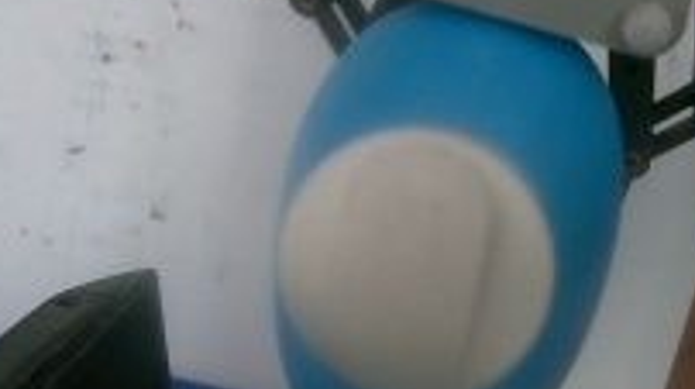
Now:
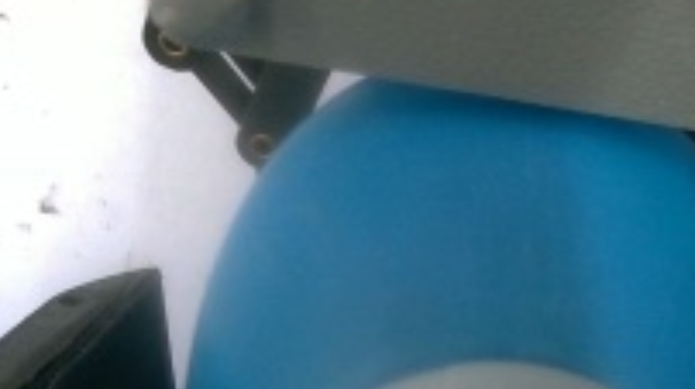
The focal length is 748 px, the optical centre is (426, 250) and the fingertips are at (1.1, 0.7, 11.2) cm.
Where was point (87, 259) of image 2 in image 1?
[187, 263]
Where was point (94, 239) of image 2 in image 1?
[195, 246]
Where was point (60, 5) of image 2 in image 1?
[189, 37]
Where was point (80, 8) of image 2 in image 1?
[205, 41]
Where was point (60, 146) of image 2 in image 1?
[175, 159]
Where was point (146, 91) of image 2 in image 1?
[254, 116]
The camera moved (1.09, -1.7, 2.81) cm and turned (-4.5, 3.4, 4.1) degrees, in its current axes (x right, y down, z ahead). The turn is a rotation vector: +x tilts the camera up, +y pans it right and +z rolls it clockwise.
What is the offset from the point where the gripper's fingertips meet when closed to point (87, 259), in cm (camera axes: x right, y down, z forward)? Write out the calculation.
Match in image 1: (187, 263)
Lens distortion: small
Without the rotation = (187, 263) rotated by (4.5, -3.4, -4.1) degrees = (136, 223)
Shift in x = 136 - 87 = 49 px
Pixels from centre = 136 - 426 = -290 px
Depth = (focal length * move right - pixels from centre * move ahead) / shift = (748 * 1.09 - (-290) * 2.81) / 49 = (815.32 - (-814.9)) / 49 = 1630.22 / 49 = 33.3 cm
Right of the camera = (x - centre x) * depth / focal length = (87 - 426) * 33.3 / 748 = -15.1 cm
Down from the camera = (y - centre y) * depth / focal length = (259 - 250) * 33.3 / 748 = 0.4 cm
Offset = (right, down, depth) - fingertips = (-15.1, 0.4, 33.3) - (1.1, 0.7, 11.2) = (-16.2, -0.3, 22.1) cm
If I closed now, would that point be between the fingertips? no
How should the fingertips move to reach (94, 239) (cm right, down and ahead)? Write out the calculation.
Match in image 1: (195, 246)
Lens distortion: small
Without the rotation = (195, 246) rotated by (4.5, -3.4, -4.1) degrees = (143, 205)
Shift in x = 143 - 94 = 49 px
Pixels from centre = 143 - 426 = -283 px
Depth = (focal length * move right - pixels from centre * move ahead) / shift = (748 * 1.09 - (-283) * 2.81) / 49 = (815.32 - (-795.23)) / 49 = 1610.55 / 49 = 32.9 cm
Right of the camera = (x - centre x) * depth / focal length = (94 - 426) * 32.9 / 748 = -14.6 cm
Down from the camera = (y - centre y) * depth / focal length = (239 - 250) * 32.9 / 748 = -0.5 cm
Offset = (right, down, depth) - fingertips = (-14.6, -0.5, 32.9) - (1.1, 0.7, 11.2) = (-15.7, -1.2, 21.7) cm
If I closed now, would that point be between the fingertips? no
